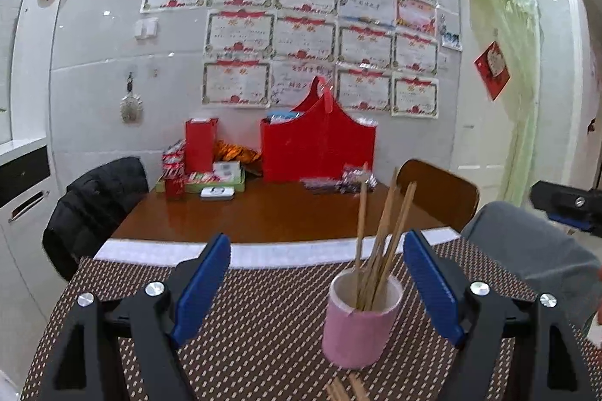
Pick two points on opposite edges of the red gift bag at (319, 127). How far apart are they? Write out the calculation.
True size ~ 35.5 cm
Edges: (261, 132), (361, 125)
Size in pixels = sqrt((361 - 261)**2 + (132 - 125)**2) = 100 px
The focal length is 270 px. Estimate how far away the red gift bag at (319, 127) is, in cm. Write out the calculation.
Depth = focal length * true size / size in pixels = 270 * 35.5 / 100 = 95.8 cm
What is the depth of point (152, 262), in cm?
40.6
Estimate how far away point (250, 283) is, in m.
0.405
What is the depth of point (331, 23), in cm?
101.1
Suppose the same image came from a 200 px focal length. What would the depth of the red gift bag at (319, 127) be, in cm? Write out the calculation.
Depth = focal length * true size / size in pixels = 200 * 35.5 / 100 = 71.0 cm
